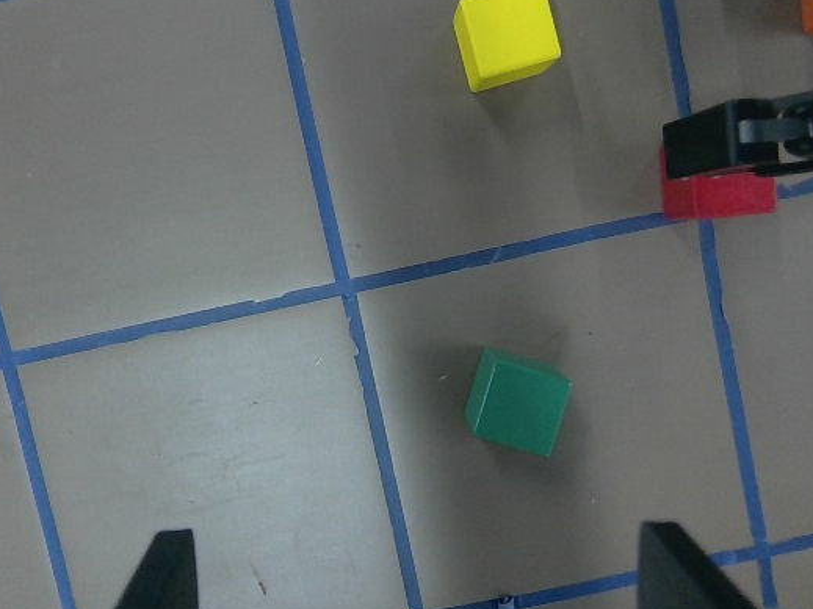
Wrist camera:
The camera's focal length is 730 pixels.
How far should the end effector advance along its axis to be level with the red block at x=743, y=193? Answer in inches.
11.1
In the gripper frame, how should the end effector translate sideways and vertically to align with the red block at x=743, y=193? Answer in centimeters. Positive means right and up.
(+21.5, +7.9)
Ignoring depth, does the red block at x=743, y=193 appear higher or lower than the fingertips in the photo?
higher
